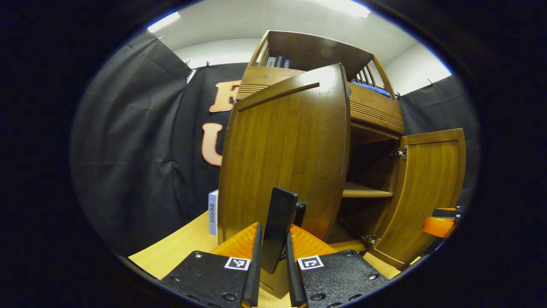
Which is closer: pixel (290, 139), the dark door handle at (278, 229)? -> dark door handle at (278, 229)
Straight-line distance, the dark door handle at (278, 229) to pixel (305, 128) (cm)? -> 13.6
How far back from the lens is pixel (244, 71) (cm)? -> 89.1
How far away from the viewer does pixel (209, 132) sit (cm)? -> 87.5
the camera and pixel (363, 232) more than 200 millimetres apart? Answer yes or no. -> Yes
